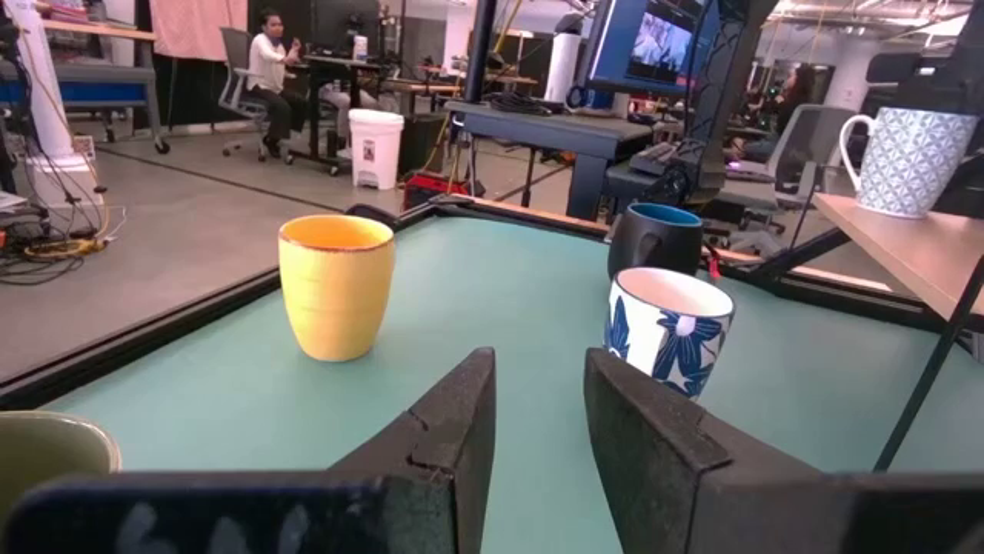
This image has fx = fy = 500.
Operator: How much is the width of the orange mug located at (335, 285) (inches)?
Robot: 3.2 inches
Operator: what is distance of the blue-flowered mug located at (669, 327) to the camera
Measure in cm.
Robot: 31.1 centimetres
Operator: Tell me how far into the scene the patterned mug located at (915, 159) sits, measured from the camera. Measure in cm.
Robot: 49.3 centimetres
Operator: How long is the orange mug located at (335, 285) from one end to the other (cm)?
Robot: 12.2 centimetres
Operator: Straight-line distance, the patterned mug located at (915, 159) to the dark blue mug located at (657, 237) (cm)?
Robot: 28.4 centimetres
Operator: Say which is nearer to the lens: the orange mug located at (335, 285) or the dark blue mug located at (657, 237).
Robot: The orange mug
